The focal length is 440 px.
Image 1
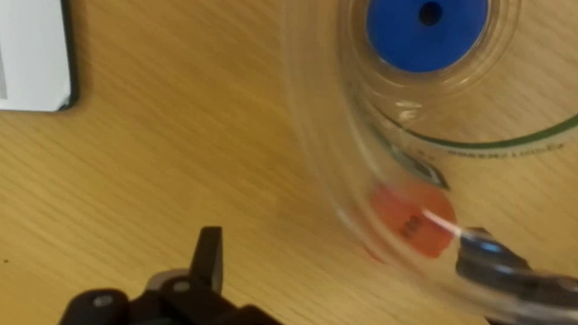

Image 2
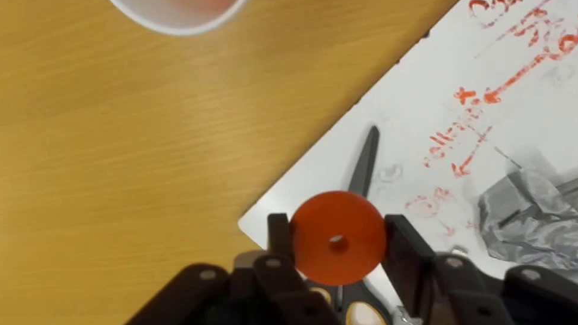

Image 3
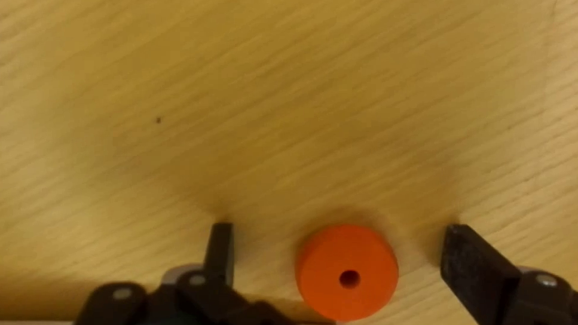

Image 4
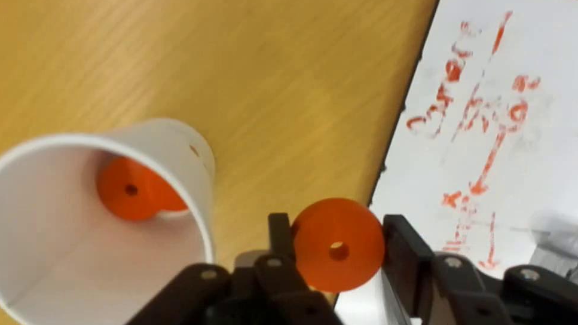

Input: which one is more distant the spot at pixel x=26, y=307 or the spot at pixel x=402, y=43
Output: It's the spot at pixel x=402, y=43.
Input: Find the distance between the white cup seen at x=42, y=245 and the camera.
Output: The white cup seen at x=42, y=245 sits about 18 cm away.
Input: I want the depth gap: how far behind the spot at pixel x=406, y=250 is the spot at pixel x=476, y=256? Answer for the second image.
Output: By about 18 cm.
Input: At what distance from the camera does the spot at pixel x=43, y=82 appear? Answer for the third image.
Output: About 14 cm.
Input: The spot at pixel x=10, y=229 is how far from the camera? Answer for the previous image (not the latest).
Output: I'd say 15 cm.
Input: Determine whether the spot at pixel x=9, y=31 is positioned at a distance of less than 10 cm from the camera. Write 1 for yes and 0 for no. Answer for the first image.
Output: 0
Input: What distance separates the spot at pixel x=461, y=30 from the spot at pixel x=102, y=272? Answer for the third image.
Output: Roughly 15 cm in a straight line.
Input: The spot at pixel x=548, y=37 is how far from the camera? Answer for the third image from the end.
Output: The depth is 26 cm.
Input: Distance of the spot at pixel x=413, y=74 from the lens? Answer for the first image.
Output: Somewhere near 16 cm.
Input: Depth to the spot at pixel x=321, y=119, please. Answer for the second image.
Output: About 31 cm from the camera.
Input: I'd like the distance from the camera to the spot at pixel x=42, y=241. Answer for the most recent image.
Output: 18 cm.
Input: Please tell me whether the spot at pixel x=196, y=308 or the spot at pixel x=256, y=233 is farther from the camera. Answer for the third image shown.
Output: That's the spot at pixel x=256, y=233.
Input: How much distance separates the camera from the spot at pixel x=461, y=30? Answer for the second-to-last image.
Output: Around 15 cm.
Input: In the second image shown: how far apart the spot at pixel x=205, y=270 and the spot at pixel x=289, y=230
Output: I'd say 4 cm.
